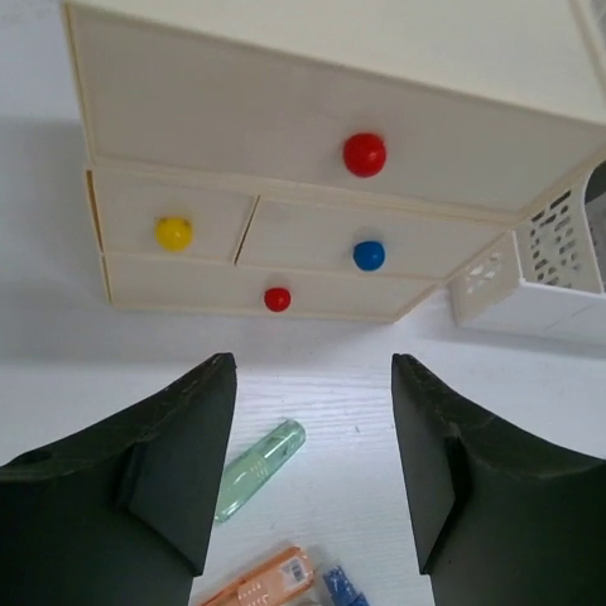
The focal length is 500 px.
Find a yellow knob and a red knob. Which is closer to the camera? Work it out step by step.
Yellow knob: at (172, 230), depth ≈ 25.0 cm
Red knob: at (364, 150), depth ≈ 20.5 cm
Compare the depths: 20.5 < 25.0
Closer to the camera: red knob
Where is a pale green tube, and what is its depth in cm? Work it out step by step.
Position in the image: (256, 463)
Opposite edges: (240, 454), (267, 480)
Size in the image = √((267 − 240)² + (480 − 454)²) = 37 px
Real size ≈ 2.5 cm
Depth = focal length × real size / size in the image = 500 × 2.5 / 37 = 33.8 cm
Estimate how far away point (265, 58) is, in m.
0.166
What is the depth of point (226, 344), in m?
0.367
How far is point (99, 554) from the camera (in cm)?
6.5
